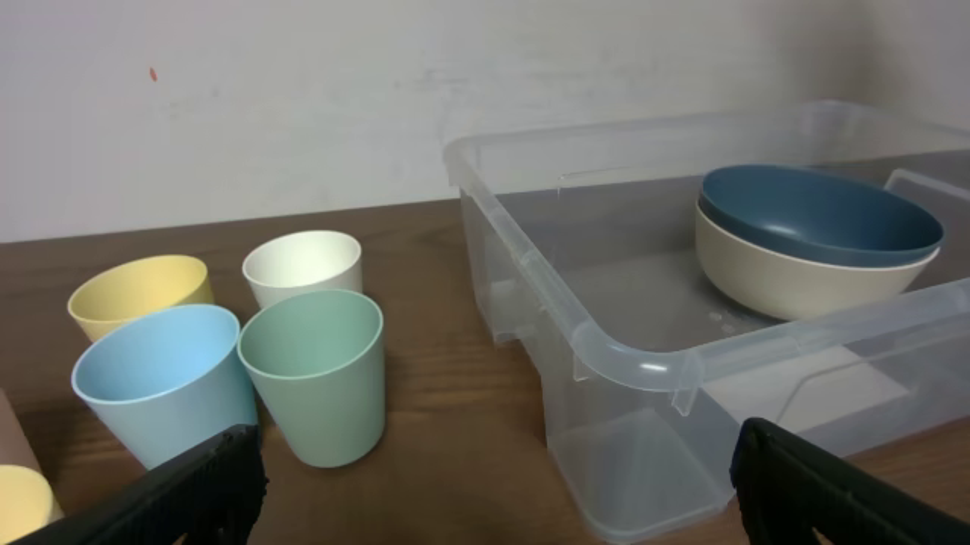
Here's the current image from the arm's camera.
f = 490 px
From the camera's view, does putting your hand on the left side of the yellow cup @ (x=156, y=282) and pushing move the yellow cup @ (x=156, y=282) toward the white cup @ (x=308, y=262)?
yes
Would rotating the camera to the left push the pale green cup @ (x=311, y=339) further from the centre of view?
no
Suppose the picture is mirrored left-to-right. Is the white cup @ (x=308, y=262) then to the left or right of the yellow cup @ (x=156, y=282)?
left
Answer false or true: the pale green cup @ (x=311, y=339) is to the right of the light blue cup @ (x=126, y=385).
true
If the image centre were the origin and the x-axis pointed left, would the light blue cup @ (x=126, y=385)'s x value be negative or positive?
positive
